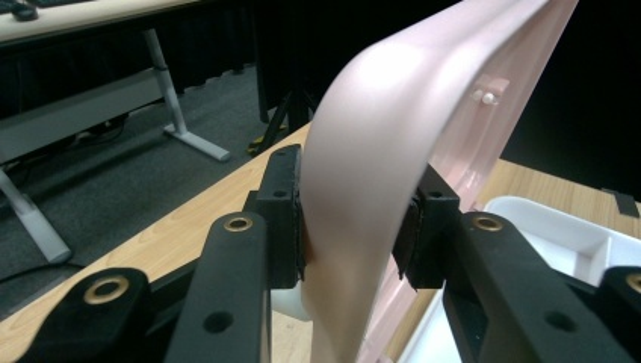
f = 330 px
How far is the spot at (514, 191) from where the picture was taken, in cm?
45.4 centimeters.

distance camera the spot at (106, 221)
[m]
1.345 meters.

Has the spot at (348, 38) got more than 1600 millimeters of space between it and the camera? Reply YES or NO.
NO.

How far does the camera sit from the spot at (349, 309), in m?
0.081 meters.

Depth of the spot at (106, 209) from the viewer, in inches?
55.0 inches.

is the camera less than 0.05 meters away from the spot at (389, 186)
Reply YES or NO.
NO.

